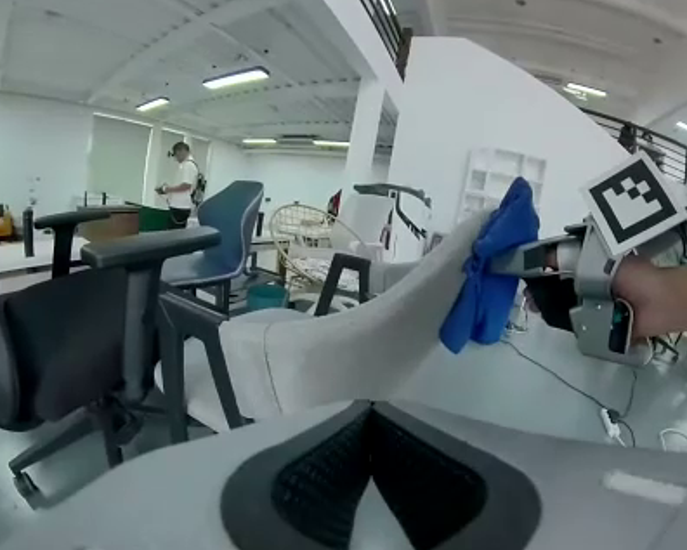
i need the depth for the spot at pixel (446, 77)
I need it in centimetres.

Its depth is about 308cm.

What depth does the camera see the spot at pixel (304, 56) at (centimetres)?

It's roughly 270cm from the lens.

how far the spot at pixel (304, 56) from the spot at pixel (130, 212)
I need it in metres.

Around 3.04m, point to point.

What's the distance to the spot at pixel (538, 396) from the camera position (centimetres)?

I'd estimate 114cm.

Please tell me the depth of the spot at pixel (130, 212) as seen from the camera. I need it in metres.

Its depth is about 3.05m.

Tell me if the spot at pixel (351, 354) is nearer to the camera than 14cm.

no

